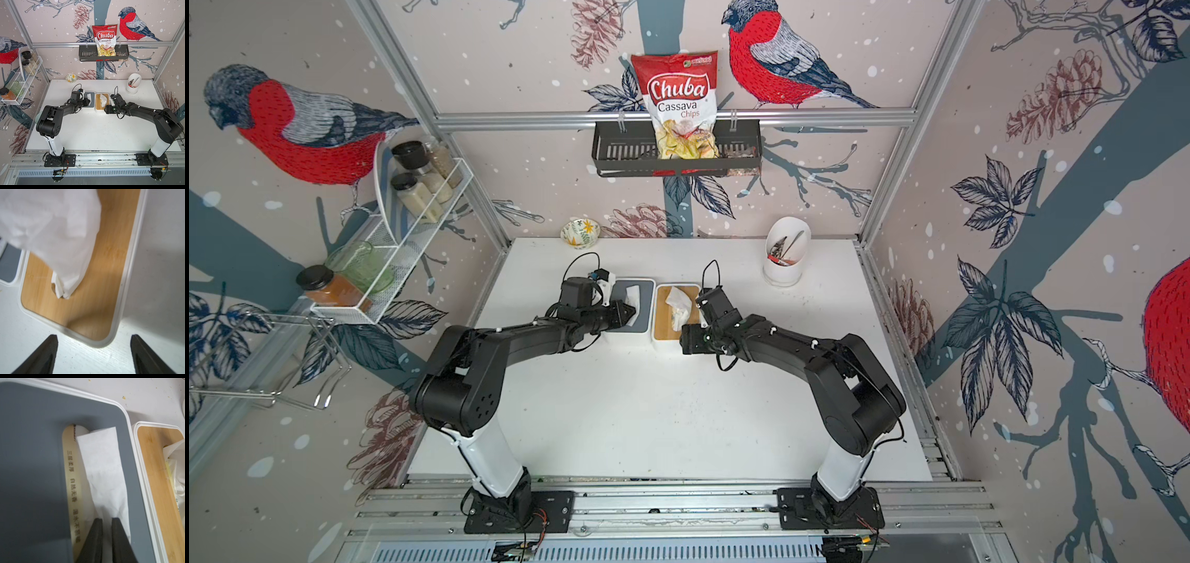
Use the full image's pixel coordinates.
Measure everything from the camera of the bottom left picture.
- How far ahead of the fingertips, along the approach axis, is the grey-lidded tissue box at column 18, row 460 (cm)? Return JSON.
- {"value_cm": 1.5}
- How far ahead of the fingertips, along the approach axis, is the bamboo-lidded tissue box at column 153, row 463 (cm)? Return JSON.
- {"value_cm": 6.7}
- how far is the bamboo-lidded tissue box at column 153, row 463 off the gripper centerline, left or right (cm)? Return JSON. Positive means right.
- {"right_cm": 5.5}
